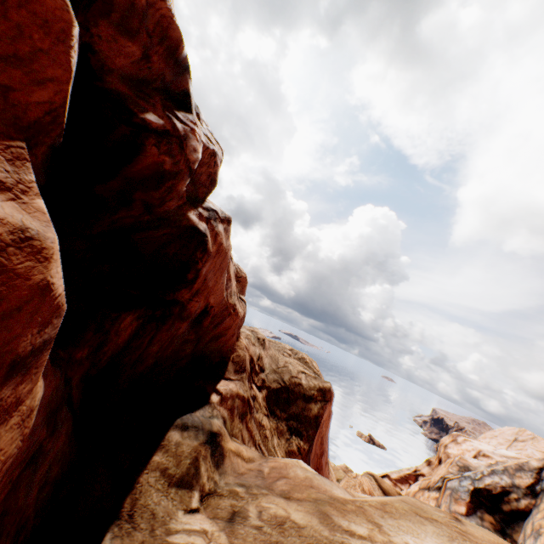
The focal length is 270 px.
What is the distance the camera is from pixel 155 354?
8453 mm

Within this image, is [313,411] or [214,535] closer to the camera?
[214,535]

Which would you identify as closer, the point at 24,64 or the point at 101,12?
the point at 24,64

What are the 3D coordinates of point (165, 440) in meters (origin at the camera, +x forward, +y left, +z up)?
(6.91, 2.71, -4.28)

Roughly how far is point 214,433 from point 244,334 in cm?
827

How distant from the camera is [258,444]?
1089 centimetres

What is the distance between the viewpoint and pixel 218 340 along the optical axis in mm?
11734

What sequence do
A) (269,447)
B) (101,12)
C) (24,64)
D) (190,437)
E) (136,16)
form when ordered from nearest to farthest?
(24,64) → (101,12) → (136,16) → (190,437) → (269,447)

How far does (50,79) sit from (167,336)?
6.44m

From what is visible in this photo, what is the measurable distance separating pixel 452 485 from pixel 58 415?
2913 cm

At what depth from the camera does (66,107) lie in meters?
3.73

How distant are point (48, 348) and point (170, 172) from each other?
4.87 m

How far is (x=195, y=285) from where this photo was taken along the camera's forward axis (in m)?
8.44

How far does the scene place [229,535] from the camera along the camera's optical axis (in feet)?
16.7

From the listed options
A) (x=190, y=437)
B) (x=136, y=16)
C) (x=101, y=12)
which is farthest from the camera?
(x=190, y=437)

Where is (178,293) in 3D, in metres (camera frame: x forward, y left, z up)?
(8.23, 2.84, -0.66)

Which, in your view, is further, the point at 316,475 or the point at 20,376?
the point at 316,475

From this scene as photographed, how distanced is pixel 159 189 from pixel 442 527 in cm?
987

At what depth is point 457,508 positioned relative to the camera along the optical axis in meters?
20.2

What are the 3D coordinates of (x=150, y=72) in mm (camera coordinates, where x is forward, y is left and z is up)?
(6250, 2783, 4580)

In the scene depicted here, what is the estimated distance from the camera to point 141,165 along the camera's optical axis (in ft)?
19.8

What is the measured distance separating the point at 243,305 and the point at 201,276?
22.1 ft

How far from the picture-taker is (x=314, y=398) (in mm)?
14898
